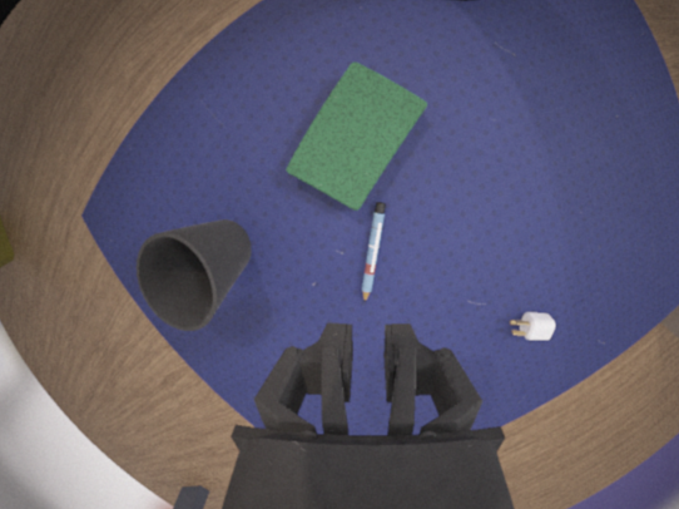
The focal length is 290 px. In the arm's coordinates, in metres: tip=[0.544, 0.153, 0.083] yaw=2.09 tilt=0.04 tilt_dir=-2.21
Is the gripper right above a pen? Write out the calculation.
Pen: pixel (373, 248)
Where the gripper would land: (371, 255)
Offset right in the image ≈ 0.001 m
Offset up in the image ≈ 0.006 m
Image right, in the arm's axes = (cos(yaw), sin(yaw)) = (cos(2.09), sin(2.09)) = (-0.496, 0.868)
Image up, in the arm's axes = (-sin(yaw), cos(yaw)) = (-0.868, -0.496)
Move = offset right × image right + offset up × image up = 0.001 × (-0.496, 0.868) + 0.006 × (-0.868, -0.496) = (-0.006, -0.002) m
New position = tip + move = (0.544, 0.153) + (-0.006, -0.002) = (0.538, 0.151) m
Length of the move = √((-0.006)² + (-0.002)²) = 0.006 m
Lined up (within 0.02 m)? 0.006 < 0.02, so yes
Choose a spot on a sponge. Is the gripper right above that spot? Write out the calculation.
Sponge: pixel (355, 136)
Where the gripper would land: (371, 255)
Offset right in the image ≈ -0.014 m
Offset up in the image ≈ 0.100 m
Image right, in the arm's axes = (cos(yaw), sin(yaw)) = (cos(2.09), sin(2.09)) = (-0.496, 0.868)
Image up, in the arm's axes = (-sin(yaw), cos(yaw)) = (-0.868, -0.496)
Move = offset right × image right + offset up × image up = -0.014 × (-0.496, 0.868) + 0.100 × (-0.868, -0.496) = (-0.080, -0.062) m
New position = tip + move = (0.544, 0.153) + (-0.080, -0.062) = (0.464, 0.091) m
Length of the move = √((-0.080)² + (-0.062)²) = 0.101 m
Lined up (within 0.02 m)? 0.101 ≥ 0.02, so no
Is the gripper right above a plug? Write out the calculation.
Plug: pixel (535, 326)
Where the gripper would land: (371, 255)
Offset right in the image ≈ 0.169 m
Offset up in the image ≈ -0.062 m
Image right, in the arm's axes = (cos(yaw), sin(yaw)) = (cos(2.09), sin(2.09)) = (-0.496, 0.868)
Image up, in the arm's axes = (-sin(yaw), cos(yaw)) = (-0.868, -0.496)
Move = offset right × image right + offset up × image up = 0.169 × (-0.496, 0.868) + (-0.062) × (-0.868, -0.496) = (-0.030, 0.177) m
New position = tip + move = (0.544, 0.153) + (-0.030, 0.177) = (0.514, 0.330) m
Length of the move = √((-0.030)² + 0.177²) = 0.180 m
Lined up (within 0.02 m)? 0.180 ≥ 0.02, so no
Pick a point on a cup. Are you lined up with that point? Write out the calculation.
Cup: pixel (184, 275)
Where the gripper would land: (371, 255)
Offset right in the image ≈ -0.169 m
Offset up in the image ≈ -0.006 m
Image right, in the arm's axes = (cos(yaw), sin(yaw)) = (cos(2.09), sin(2.09)) = (-0.496, 0.868)
Image up, in the arm's axes = (-sin(yaw), cos(yaw)) = (-0.868, -0.496)
Move = offset right × image right + offset up × image up = -0.169 × (-0.496, 0.868) + (-0.006) × (-0.868, -0.496) = (0.089, -0.144) m
New position = tip + move = (0.544, 0.153) + (0.089, -0.144) = (0.633, 0.009) m
Length of the move = √(0.089² + (-0.144)²) = 0.169 m
Lined up (within 0.02 m)? 0.169 ≥ 0.02, so no
